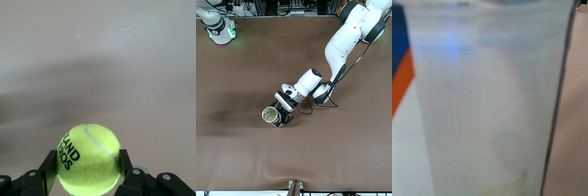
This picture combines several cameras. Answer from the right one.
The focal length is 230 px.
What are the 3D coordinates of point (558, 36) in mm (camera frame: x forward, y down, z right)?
(72, -18, 20)

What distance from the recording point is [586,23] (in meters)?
0.832

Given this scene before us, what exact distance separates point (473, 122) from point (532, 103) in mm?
20

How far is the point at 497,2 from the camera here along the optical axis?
5.8 cm

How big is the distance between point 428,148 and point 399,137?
0.41 inches

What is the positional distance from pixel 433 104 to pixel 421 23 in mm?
21

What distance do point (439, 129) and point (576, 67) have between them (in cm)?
52.0

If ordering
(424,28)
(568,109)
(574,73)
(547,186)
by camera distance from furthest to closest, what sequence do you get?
(574,73) → (568,109) → (547,186) → (424,28)

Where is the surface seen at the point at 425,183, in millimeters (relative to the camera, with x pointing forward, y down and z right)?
(76, 29, -22)

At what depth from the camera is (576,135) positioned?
342 millimetres

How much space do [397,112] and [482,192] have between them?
38 mm

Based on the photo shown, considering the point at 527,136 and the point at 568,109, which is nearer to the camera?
the point at 527,136

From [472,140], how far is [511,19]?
36 millimetres

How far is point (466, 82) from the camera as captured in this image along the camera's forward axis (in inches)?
2.50

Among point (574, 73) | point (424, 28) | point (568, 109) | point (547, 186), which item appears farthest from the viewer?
point (574, 73)

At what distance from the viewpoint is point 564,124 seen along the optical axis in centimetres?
36.4

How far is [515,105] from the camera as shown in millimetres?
71

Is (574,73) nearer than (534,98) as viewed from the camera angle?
No

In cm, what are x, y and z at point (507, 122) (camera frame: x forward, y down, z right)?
(7.1, 0.8, 0.5)

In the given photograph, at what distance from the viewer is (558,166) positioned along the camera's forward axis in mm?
292

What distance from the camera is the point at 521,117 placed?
7.3 cm

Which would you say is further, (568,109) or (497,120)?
(568,109)

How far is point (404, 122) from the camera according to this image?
0.069 metres
